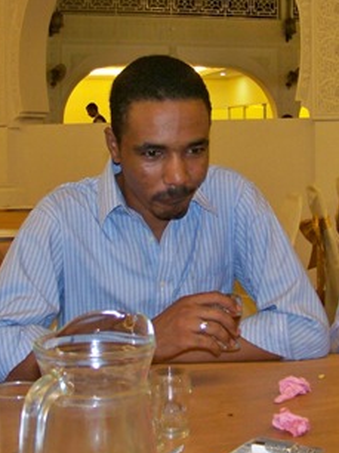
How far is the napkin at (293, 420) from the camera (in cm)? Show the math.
Edge pixels: (273, 415), (308, 432)
True span: about 5.1 cm
Span in the image = sqrt((308 - 273)^2 + (432 - 415)^2) = 39 px
Focal length: about 900 px
Depth = focal length * true span / span in the image = 900 * 5.1 / 39 = 117.7 cm
